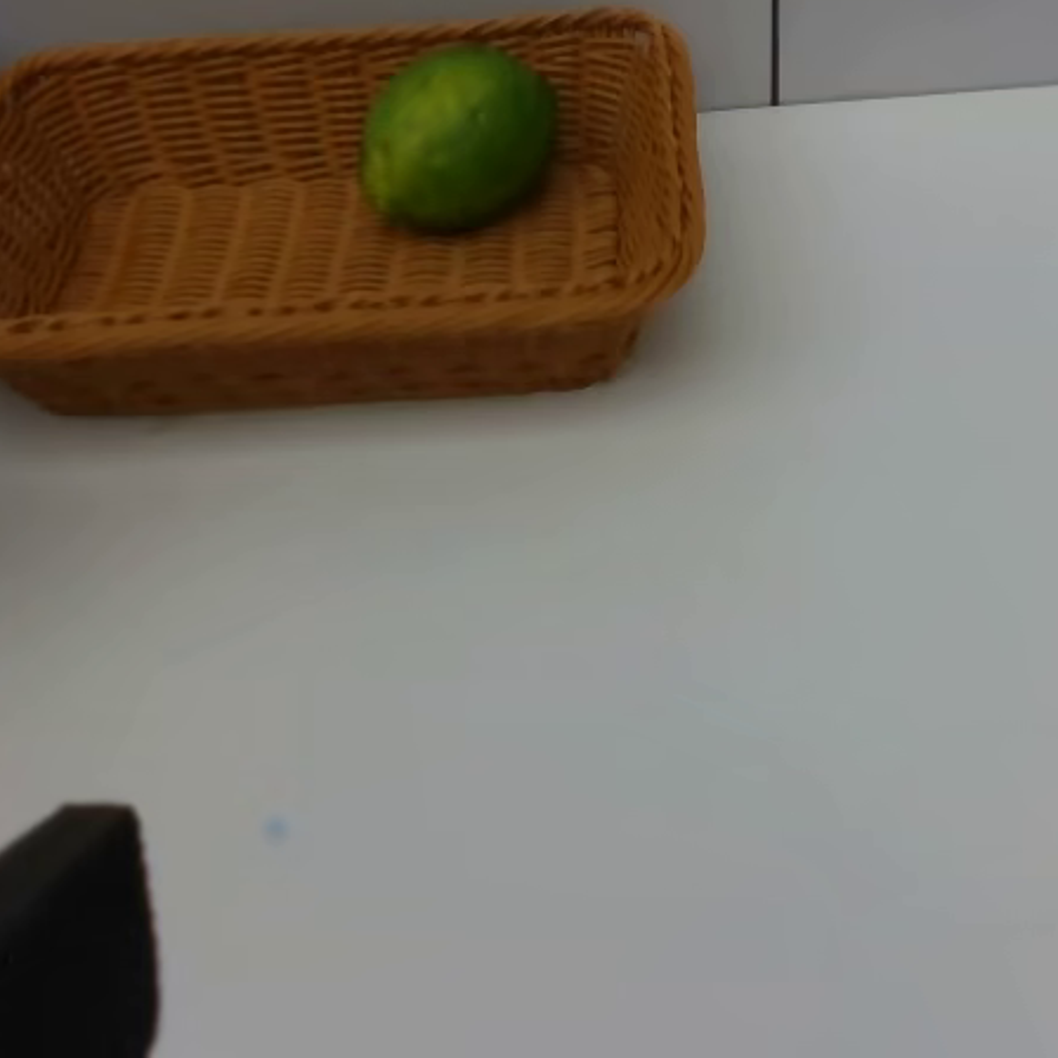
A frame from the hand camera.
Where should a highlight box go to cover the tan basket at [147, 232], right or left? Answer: Left
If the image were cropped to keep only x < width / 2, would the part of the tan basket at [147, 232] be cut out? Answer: No
